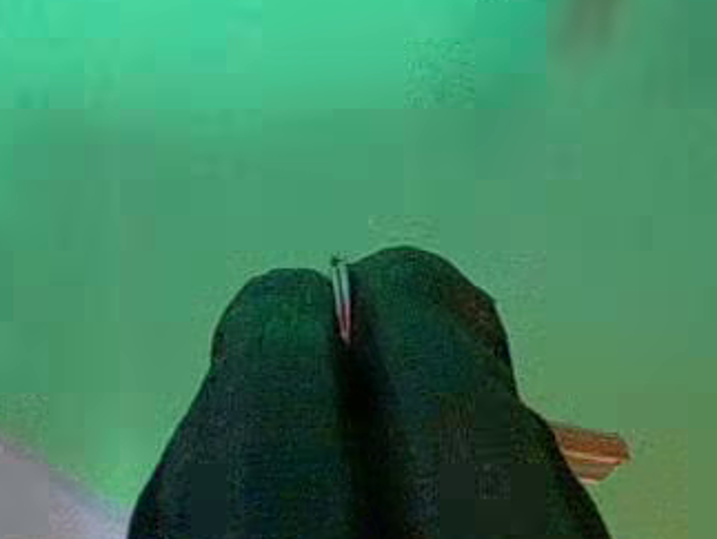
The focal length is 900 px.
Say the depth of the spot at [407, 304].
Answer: 8.4 cm
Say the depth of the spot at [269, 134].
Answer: 21.1 cm
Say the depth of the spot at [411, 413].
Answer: 7.0 cm
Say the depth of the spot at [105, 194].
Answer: 24.6 cm
